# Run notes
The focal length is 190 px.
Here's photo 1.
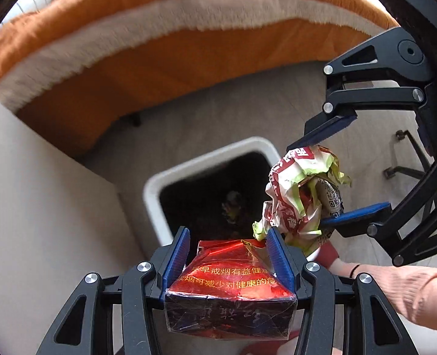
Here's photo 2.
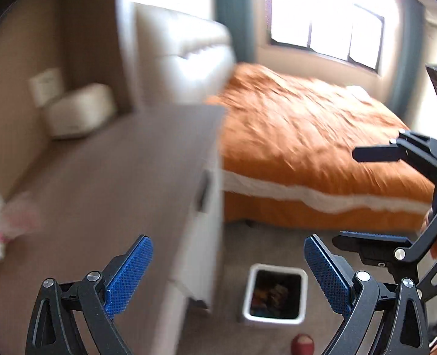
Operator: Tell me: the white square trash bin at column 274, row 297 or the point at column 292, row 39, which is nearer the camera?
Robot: white square trash bin at column 274, row 297
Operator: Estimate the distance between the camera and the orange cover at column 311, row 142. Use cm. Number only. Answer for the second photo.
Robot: 75.7
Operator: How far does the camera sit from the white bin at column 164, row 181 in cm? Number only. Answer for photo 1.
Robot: 26.1
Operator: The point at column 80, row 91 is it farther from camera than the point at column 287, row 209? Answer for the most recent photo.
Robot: no
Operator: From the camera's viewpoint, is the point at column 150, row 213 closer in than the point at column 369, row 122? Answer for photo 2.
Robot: yes
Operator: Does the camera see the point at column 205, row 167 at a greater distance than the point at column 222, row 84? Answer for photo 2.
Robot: no
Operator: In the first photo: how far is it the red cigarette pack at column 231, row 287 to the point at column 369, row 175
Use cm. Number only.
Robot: 82.1
